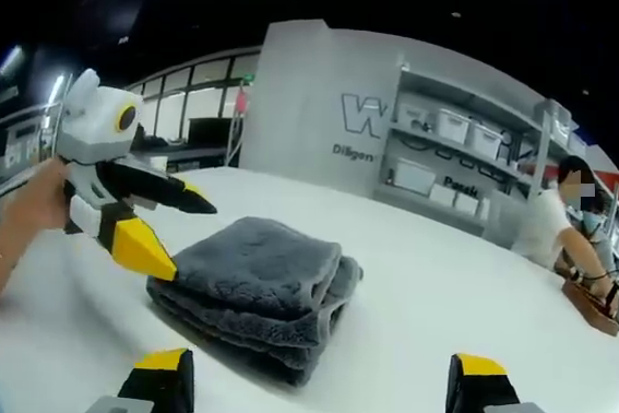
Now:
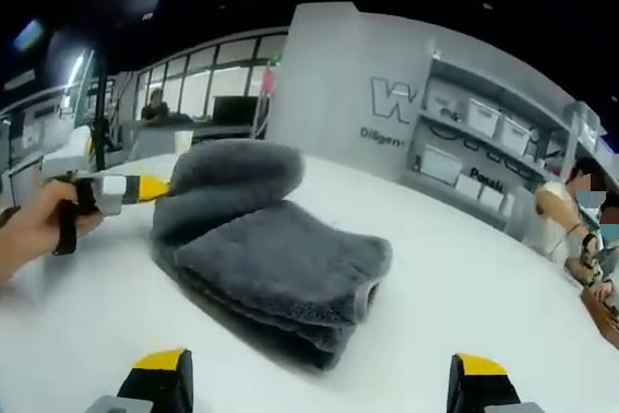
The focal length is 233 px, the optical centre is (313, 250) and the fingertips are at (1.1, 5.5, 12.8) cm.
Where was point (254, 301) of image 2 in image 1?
[228, 325]
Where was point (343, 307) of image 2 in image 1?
[306, 329]
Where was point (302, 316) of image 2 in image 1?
[271, 338]
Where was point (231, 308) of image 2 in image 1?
[208, 333]
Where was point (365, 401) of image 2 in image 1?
out of view
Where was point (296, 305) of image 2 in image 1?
[264, 328]
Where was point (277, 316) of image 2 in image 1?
[249, 338]
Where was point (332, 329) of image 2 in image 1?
[300, 349]
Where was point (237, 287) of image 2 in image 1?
[211, 313]
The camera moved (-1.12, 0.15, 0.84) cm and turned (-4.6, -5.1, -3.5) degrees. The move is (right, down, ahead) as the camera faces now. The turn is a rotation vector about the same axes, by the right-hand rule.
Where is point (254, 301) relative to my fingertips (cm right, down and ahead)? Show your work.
In image 1: (228, 325)
Lens distortion: small
Without the rotation = (228, 325) rotated by (4.6, 5.1, 3.5) degrees = (249, 299)
Parallax in x = 249 - 254 = -5 px, too small to triangulate
Depth by eye: about 15.6 cm
Right of the camera: about -4.1 cm
Down from the camera: about 3.5 cm
From the fingertips = (right, down, depth) - fingertips = (-4.1, 3.5, 15.6) - (1.1, 5.5, 12.8) = (-5.2, -2.0, 2.8) cm
Between the fingers? no
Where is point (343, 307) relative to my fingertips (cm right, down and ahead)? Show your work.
In image 1: (306, 329)
Lens distortion: too large to triangulate
Depth by eye: about 13.7 cm
Right of the camera: about 1.8 cm
Down from the camera: about 3.5 cm
From the fingertips = (right, down, depth) - fingertips = (1.8, 3.5, 13.7) - (1.1, 5.5, 12.8) = (0.7, -2.0, 0.9) cm
Between the fingers? no
